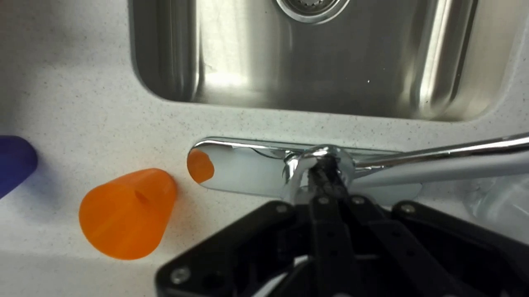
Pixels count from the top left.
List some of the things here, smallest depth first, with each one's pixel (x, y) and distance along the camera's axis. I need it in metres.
- purple plastic object: [18, 159], 0.323 m
- orange plastic cup: [126, 217], 0.330 m
- chrome faucet: [264, 168], 0.332 m
- stainless steel sink: [447, 60], 0.409 m

